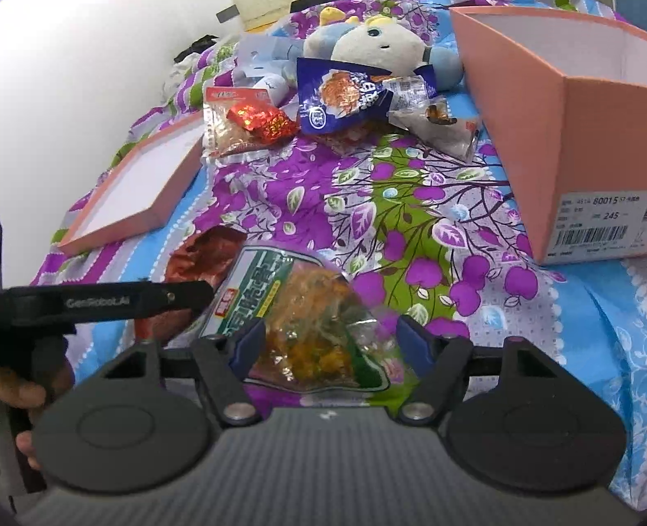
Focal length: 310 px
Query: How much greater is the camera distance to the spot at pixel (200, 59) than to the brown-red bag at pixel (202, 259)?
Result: The spot at pixel (200, 59) is 53.5 cm farther back.
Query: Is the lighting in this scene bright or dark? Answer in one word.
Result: Bright
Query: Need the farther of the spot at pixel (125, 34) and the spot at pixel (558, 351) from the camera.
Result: I think the spot at pixel (125, 34).
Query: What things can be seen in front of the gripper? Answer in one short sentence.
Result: There are several snack packets, a plush toy, a pink box and a separate shallow pink box or lid on a patterned cloth.
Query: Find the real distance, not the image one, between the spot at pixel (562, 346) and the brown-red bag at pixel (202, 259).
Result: It's about 25.3 cm.
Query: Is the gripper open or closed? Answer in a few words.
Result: It is open.
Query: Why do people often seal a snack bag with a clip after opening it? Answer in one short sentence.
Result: A clip keeps air and moisture out so the snack stays fresh and crisp.
